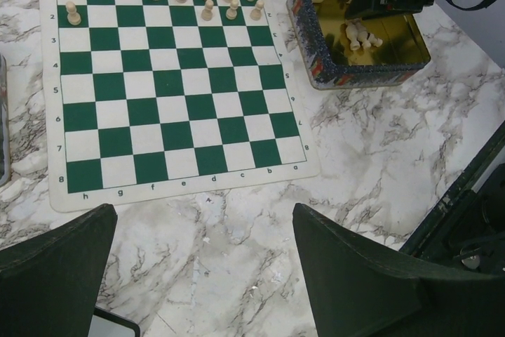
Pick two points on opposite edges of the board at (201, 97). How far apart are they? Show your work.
Actual size ≈ 33.0 cm
Edges: (46, 106), (298, 93)
Size in pixels = √((298 - 46)² + (106 - 93)²) = 252 px
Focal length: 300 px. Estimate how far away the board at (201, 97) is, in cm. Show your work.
Depth = focal length × actual size / size in pixels = 300 × 33.0 / 252 = 39.3 cm
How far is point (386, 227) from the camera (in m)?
0.406
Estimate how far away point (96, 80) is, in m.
0.379
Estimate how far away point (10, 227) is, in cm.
31.3
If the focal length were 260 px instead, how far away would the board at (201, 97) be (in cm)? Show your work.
Depth = focal length × actual size / size in pixels = 260 × 33.0 / 252 = 34.0 cm
